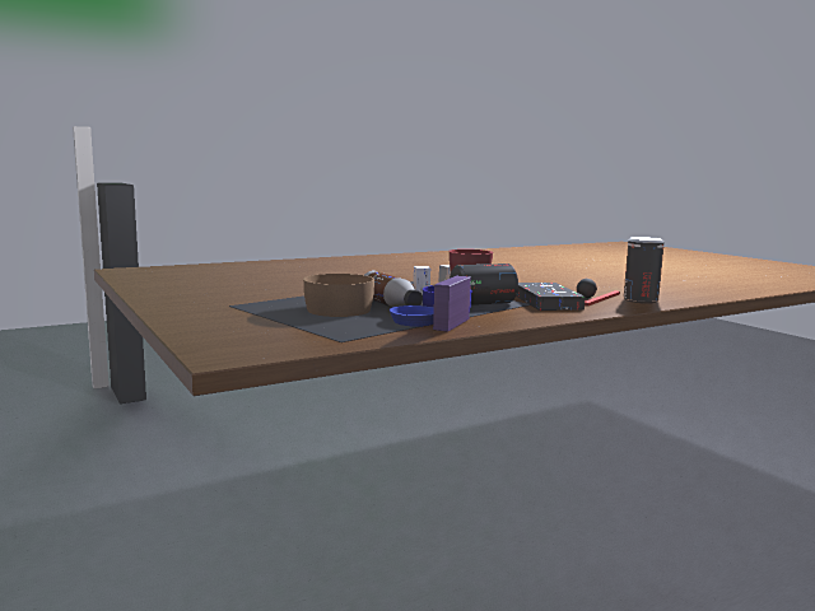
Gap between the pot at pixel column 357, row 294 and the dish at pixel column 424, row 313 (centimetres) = 5.4
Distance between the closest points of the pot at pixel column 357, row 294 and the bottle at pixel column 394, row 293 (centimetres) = 1.5
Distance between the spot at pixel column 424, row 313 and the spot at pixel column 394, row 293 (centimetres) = 7.5
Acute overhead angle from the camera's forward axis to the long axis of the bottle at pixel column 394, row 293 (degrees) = 30
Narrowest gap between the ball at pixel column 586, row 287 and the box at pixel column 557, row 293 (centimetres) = 3.0
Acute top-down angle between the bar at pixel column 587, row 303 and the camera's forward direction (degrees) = 37
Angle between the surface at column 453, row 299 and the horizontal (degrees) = 90
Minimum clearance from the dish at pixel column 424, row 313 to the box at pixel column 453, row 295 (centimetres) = 0.8
